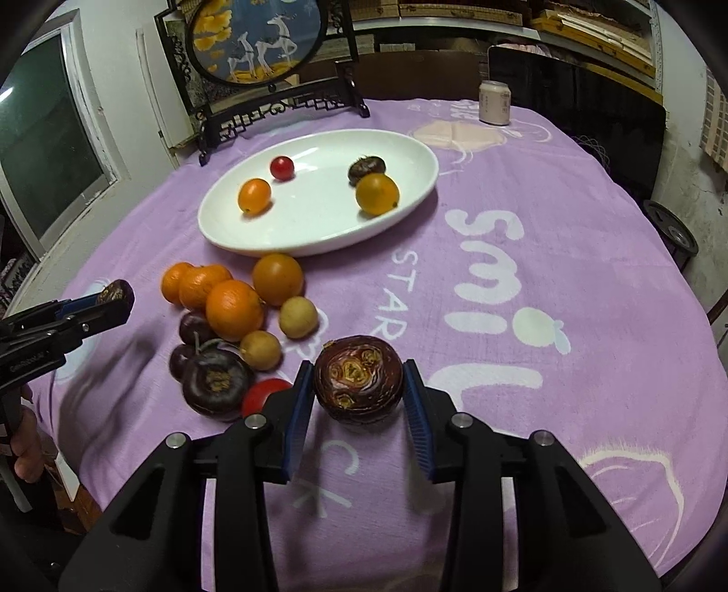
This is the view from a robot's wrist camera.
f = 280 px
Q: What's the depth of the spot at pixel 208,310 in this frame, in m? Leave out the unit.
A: 0.162
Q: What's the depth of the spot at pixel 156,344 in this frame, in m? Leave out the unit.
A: 0.187
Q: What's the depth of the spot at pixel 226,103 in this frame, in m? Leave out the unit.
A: 1.098
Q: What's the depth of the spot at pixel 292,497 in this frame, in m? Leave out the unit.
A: 0.111
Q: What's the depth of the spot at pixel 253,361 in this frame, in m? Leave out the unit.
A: 0.151
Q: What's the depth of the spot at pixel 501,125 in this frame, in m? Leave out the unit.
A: 0.418
